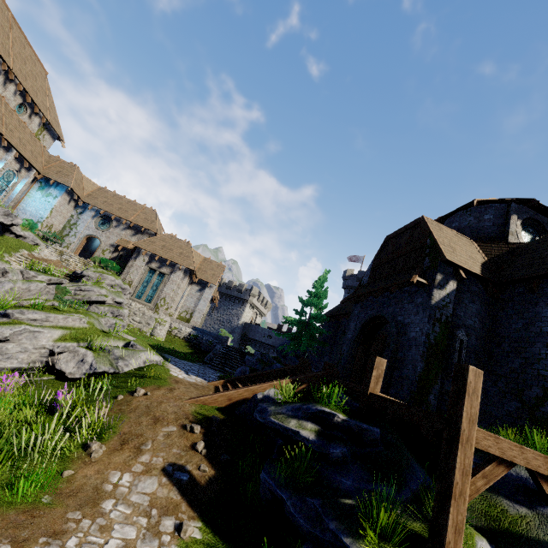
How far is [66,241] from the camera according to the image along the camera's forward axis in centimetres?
3009

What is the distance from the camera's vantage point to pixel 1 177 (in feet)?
81.2

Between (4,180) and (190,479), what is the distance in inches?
1273

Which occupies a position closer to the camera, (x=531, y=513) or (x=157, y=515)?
(x=157, y=515)

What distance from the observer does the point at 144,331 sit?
26.8 meters

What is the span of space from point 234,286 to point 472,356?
46846 mm

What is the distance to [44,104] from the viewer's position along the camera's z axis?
29.6 m

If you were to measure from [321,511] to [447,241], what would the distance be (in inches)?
463

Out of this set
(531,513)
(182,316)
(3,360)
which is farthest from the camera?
(182,316)

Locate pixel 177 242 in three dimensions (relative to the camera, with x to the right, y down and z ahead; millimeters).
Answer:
(-10992, -3566, 31266)

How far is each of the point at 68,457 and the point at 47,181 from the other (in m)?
32.2

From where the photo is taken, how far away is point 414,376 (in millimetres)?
9945

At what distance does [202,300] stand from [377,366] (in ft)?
87.1

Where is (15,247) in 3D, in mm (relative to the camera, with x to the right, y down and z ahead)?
(-20993, -2193, 22281)

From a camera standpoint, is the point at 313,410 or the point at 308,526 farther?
the point at 313,410

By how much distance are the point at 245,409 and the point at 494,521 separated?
258 inches

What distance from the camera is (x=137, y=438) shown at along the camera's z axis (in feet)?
23.9

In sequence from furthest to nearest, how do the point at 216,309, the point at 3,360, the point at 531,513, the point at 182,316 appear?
the point at 216,309, the point at 182,316, the point at 3,360, the point at 531,513

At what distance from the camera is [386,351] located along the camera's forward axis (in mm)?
16016

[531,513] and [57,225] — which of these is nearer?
[531,513]

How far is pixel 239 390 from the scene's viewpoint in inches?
385

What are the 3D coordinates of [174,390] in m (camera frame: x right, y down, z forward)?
(-3.63, 4.23, 9.98)

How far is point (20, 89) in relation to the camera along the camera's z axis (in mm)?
25422
